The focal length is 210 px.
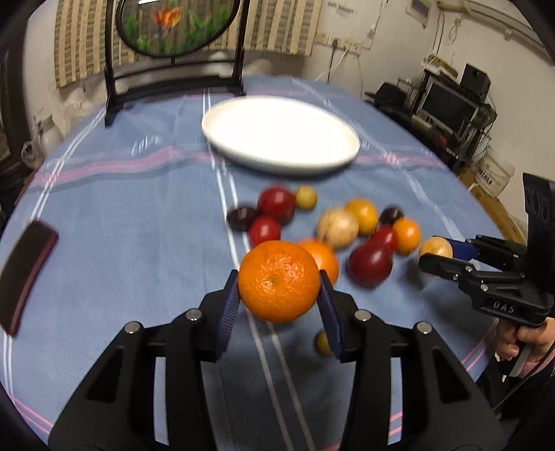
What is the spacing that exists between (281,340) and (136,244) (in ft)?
0.512

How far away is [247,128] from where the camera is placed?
1.116 feet

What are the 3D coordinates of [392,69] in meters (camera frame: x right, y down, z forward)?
(0.835, -1.096, 1.089)

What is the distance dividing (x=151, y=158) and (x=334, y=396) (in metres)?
0.341

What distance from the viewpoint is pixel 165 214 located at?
0.661ft

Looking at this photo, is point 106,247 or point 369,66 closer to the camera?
point 106,247

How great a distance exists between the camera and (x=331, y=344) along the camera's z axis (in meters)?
0.077

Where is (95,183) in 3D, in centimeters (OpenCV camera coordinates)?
(-25.2, -5.1, 21.3)

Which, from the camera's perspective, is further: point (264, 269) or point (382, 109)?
point (382, 109)

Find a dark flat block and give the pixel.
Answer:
(24, 271)

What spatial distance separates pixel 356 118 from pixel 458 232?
0.363 meters

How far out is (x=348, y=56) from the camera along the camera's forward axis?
100.9cm

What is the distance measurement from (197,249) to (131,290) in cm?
7.3

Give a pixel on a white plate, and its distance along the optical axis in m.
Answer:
(281, 138), 0.333 m

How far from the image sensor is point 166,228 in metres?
0.190

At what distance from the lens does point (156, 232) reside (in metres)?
0.185

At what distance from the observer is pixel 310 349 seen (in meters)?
0.137

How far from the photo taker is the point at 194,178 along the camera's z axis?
9.44 inches

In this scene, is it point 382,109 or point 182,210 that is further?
point 382,109
